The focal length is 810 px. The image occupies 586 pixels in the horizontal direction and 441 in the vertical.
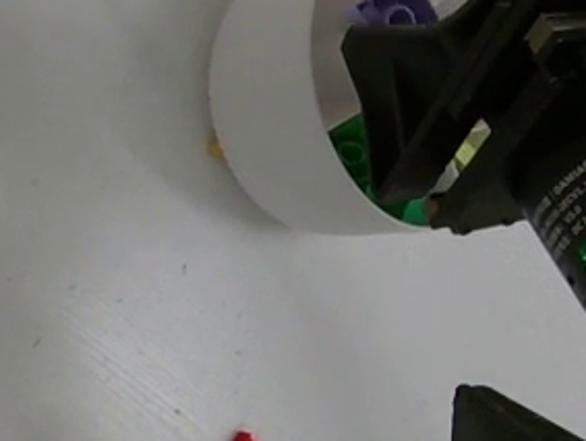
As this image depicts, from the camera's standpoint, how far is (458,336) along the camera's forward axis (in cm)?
55.3

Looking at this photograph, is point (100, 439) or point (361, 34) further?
point (100, 439)

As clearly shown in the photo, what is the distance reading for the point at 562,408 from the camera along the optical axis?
633 millimetres

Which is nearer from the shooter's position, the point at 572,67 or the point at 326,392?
the point at 572,67

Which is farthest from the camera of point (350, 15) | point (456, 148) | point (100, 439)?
point (100, 439)

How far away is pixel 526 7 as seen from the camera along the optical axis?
226mm

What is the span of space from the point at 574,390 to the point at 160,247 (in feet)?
1.297

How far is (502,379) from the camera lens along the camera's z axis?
58.3 centimetres

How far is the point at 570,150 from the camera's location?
0.802 feet

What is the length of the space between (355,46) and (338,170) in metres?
0.059

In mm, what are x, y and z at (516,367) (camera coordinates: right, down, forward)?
(163, 108, 595)

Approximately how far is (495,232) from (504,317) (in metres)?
0.061

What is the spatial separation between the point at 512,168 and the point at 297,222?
0.589 ft

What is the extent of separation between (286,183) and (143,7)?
11.4cm

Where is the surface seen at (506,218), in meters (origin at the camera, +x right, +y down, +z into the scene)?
(0.073, 0.000, 0.287)

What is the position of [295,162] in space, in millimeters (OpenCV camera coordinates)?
(0, -25, 375)

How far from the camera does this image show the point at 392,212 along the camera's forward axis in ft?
1.309

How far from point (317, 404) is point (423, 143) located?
0.768 feet

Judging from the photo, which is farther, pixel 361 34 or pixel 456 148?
pixel 361 34

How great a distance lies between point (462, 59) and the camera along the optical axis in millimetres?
252

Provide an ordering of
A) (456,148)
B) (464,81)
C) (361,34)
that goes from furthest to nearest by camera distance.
(361,34) → (456,148) → (464,81)

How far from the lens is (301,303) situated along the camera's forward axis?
46.3cm

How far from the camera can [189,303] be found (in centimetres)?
41.3
